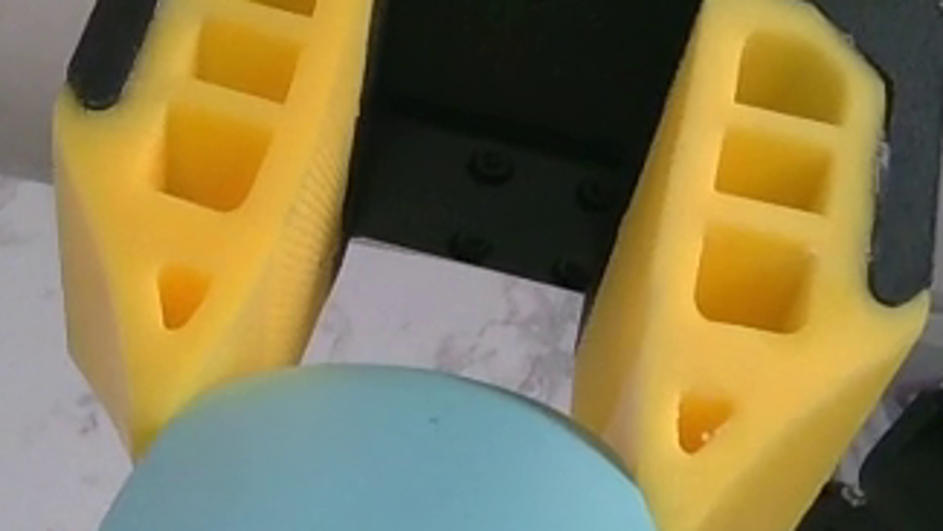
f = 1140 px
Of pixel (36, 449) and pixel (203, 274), pixel (36, 449) is lower.
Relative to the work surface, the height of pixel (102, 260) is thirty-eight centimetres.
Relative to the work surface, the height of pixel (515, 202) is thirty-five centimetres.
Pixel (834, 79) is thirty-nine centimetres above the work surface.
